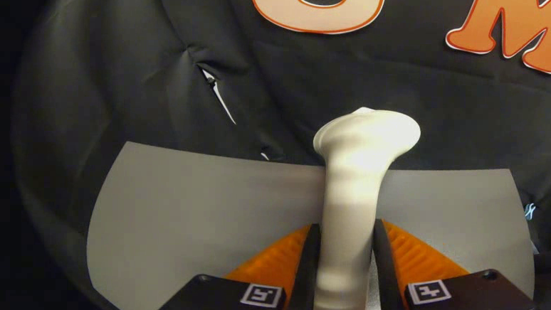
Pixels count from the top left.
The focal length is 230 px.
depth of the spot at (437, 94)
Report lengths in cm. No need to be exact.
roughly 47 cm
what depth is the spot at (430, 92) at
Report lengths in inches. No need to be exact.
roughly 19 in
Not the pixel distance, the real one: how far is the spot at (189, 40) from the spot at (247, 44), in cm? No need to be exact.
roughly 19 cm
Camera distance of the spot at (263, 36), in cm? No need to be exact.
roughly 56 cm
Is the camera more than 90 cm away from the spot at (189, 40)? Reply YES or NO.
NO
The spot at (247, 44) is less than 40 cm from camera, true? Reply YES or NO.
NO
